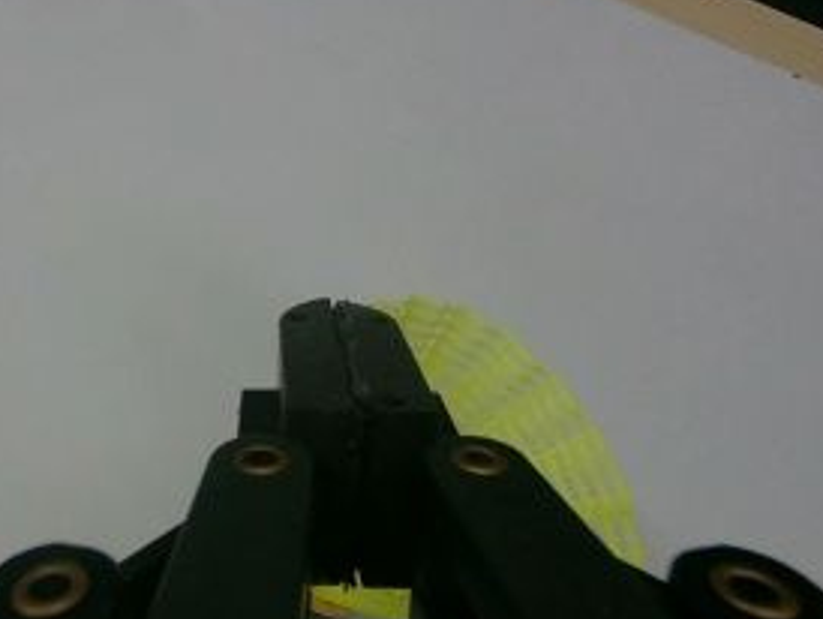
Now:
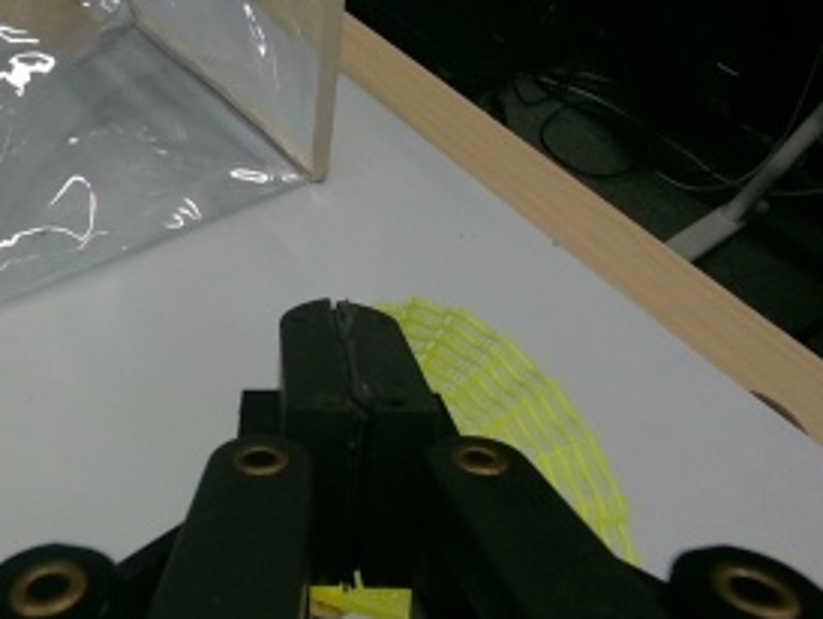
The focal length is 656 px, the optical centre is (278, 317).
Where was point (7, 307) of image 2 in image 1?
out of view
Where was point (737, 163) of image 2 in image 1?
out of view
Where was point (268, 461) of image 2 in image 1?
on the gripper
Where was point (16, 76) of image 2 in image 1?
out of view
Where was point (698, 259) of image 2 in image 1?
hidden
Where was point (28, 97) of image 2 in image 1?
out of view
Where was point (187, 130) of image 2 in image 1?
out of view
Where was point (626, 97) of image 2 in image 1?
out of view
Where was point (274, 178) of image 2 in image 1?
out of view
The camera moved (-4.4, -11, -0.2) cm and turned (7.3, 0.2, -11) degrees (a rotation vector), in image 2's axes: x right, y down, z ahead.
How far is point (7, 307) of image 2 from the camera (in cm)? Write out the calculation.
Same point in image 1: out of view, so can't triangulate
Estimated depth ~ 30.4 cm
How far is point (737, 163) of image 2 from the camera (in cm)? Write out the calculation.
Same point in image 1: out of view, so can't triangulate
Estimated depth ~ 158.6 cm
